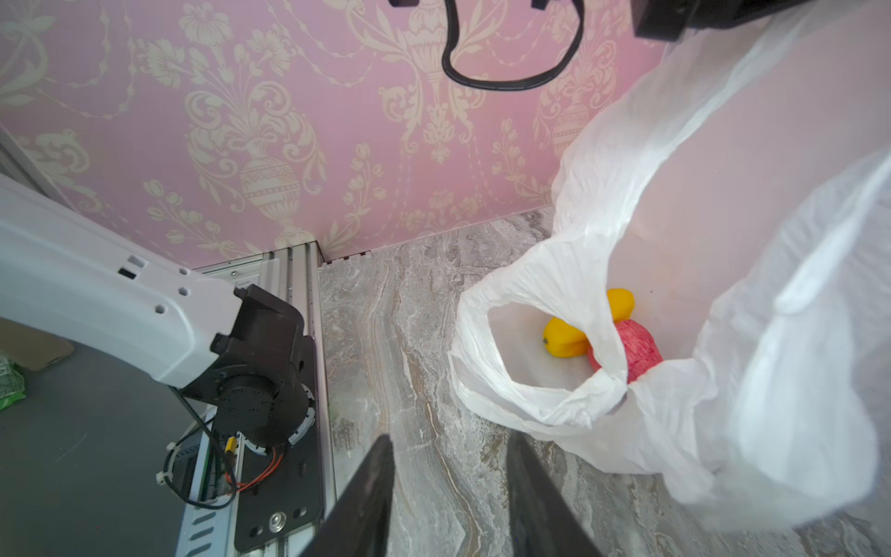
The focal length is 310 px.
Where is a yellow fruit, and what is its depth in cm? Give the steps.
Location: (564, 339)
Edge pixels: (544, 330), (585, 353)
Apparent size = √((585 - 544)² + (353 - 330)²) = 47 px
Physical size ≈ 5.5 cm
Depth = focal length × physical size / apparent size = 310 × 5.5 / 47 = 36.3 cm
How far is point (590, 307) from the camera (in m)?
0.181
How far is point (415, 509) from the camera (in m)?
0.279
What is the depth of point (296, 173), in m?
0.492
